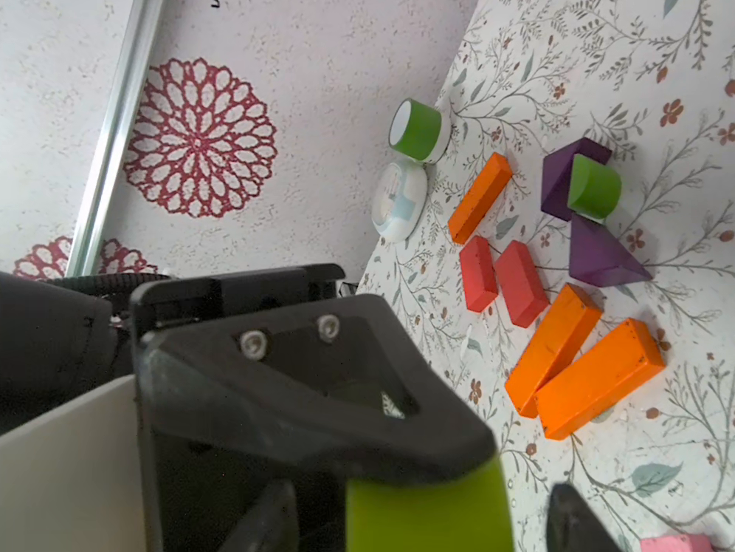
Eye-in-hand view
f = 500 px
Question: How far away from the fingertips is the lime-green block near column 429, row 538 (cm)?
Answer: ~1 cm

